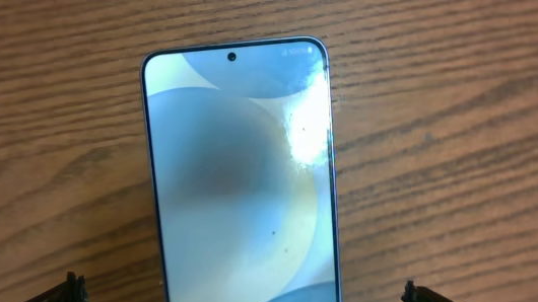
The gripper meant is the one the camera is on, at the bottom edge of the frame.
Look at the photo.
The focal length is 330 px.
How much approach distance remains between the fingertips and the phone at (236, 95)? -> around 6.5 cm
